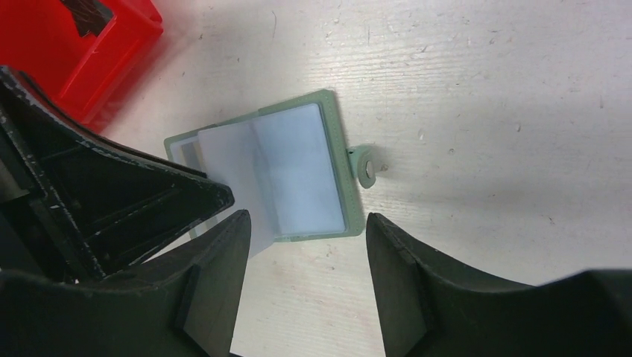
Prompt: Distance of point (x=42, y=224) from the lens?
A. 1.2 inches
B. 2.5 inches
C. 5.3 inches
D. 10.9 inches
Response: C

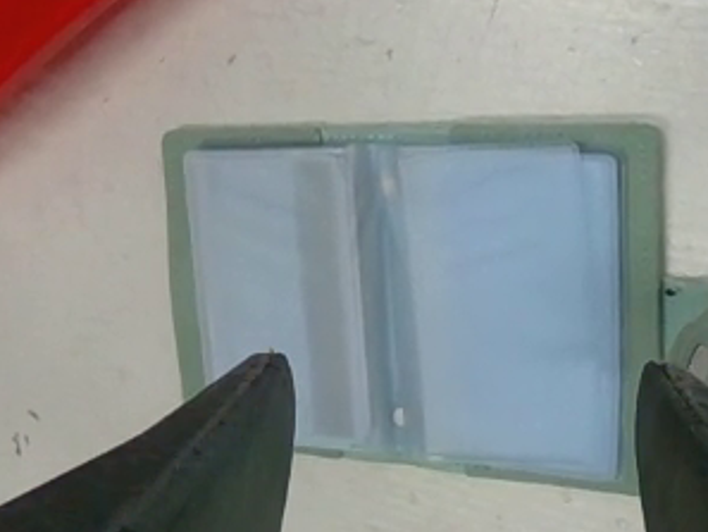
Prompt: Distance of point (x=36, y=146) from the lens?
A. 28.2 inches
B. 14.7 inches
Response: B

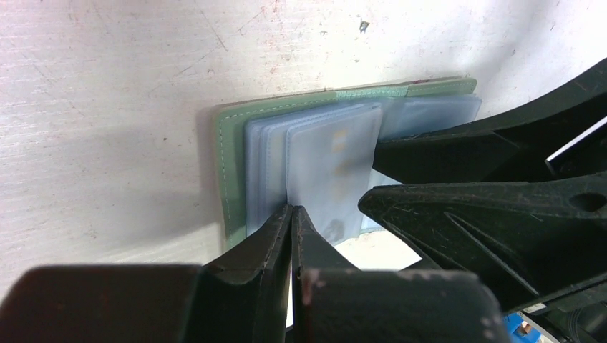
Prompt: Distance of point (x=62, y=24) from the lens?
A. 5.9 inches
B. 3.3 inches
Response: B

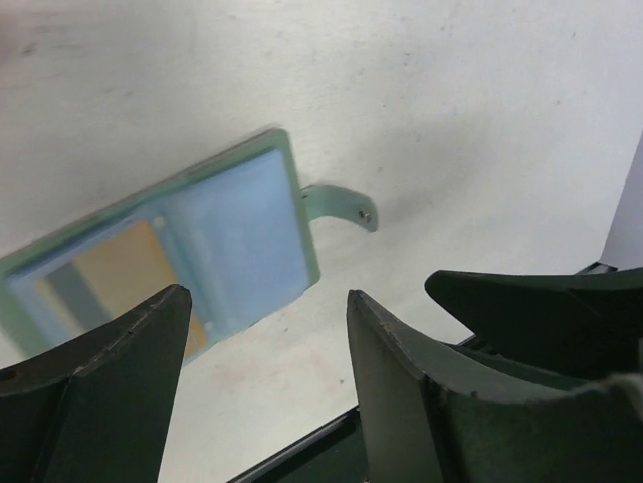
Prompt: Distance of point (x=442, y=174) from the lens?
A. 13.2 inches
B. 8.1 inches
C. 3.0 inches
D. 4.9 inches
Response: A

